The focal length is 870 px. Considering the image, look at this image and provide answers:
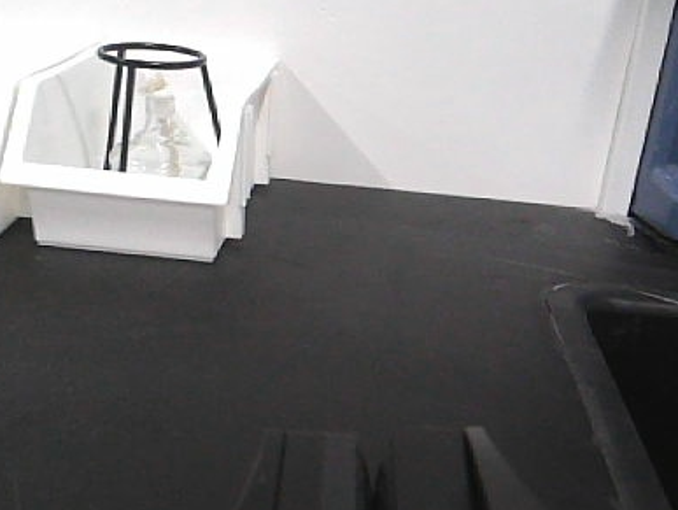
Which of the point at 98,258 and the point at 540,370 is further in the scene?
the point at 98,258

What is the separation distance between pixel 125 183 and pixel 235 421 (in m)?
0.21

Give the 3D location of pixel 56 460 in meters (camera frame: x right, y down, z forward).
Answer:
(-0.130, 0.095, 0.407)

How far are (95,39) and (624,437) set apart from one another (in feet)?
1.87

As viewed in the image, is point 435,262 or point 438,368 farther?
point 435,262

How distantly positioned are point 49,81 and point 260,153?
0.20 m

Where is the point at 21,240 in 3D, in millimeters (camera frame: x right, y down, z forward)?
(-227, -10, 632)

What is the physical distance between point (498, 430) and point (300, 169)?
1.375 ft

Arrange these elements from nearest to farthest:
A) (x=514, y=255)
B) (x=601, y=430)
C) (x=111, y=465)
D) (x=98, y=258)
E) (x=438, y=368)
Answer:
1. (x=111, y=465)
2. (x=601, y=430)
3. (x=438, y=368)
4. (x=98, y=258)
5. (x=514, y=255)

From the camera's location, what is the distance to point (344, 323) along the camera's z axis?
0.56m

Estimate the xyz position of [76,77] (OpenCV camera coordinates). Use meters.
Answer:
(-0.202, -0.136, 0.679)

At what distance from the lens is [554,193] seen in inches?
31.86

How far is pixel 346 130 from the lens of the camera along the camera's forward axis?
31.55 inches

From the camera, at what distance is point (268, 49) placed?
77.8cm

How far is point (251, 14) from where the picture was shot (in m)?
0.77

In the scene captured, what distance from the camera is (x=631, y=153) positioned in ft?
2.54

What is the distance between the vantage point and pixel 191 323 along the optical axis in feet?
1.76

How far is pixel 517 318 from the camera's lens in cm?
58.4

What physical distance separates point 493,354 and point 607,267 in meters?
0.19

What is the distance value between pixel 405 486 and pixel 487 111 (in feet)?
2.35

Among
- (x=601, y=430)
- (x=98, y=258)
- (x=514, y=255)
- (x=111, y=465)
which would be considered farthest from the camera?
(x=514, y=255)

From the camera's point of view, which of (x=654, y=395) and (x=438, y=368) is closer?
(x=438, y=368)

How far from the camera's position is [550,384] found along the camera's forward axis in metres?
0.51
